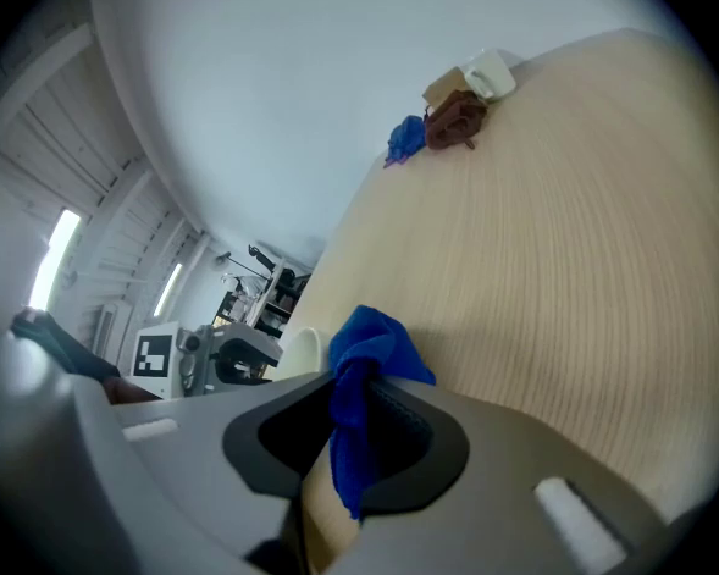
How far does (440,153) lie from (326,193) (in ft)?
3.119

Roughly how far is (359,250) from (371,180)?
0.367m

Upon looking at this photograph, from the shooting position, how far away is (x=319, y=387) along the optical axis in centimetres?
8.5

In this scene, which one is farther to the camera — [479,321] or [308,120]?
[308,120]

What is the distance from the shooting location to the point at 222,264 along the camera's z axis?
125.9 centimetres

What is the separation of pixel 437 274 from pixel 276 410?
0.629 feet

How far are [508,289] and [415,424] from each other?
0.427ft

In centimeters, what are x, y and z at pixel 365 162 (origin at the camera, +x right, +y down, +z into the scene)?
(3.5, -61.1, 80.0)

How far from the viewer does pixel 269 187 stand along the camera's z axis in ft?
4.006

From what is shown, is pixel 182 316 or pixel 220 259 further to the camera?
pixel 182 316

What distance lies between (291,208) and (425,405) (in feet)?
5.290

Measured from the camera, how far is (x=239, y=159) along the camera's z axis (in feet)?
3.285

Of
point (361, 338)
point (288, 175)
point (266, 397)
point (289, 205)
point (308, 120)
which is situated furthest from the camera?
point (289, 205)

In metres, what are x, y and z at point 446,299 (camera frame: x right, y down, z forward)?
(0.086, 0.012, 0.175)

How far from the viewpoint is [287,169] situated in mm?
999

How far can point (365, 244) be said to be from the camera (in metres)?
0.377

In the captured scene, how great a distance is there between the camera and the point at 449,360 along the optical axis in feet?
0.472

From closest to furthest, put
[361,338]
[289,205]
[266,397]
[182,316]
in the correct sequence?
[266,397] → [361,338] → [289,205] → [182,316]

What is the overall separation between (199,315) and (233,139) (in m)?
3.770

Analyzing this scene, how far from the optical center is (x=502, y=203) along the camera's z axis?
161mm

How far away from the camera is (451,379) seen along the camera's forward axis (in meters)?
0.135

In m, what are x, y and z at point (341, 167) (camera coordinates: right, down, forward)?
(-0.093, -0.643, 0.879)

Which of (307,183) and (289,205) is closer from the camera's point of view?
(307,183)
